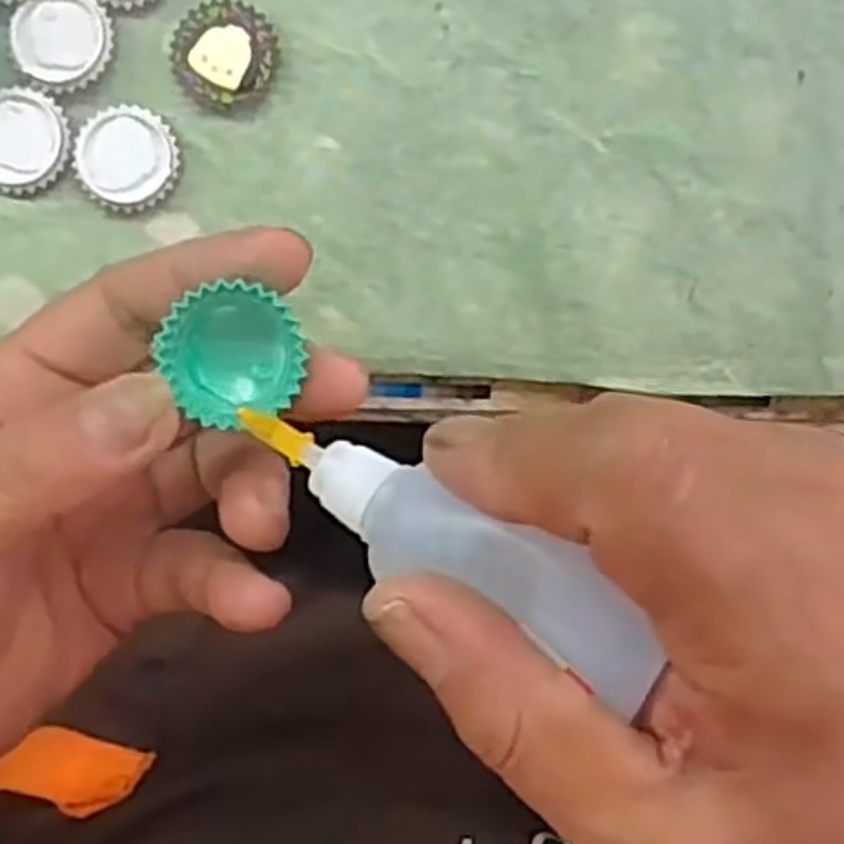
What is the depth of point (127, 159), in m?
0.29
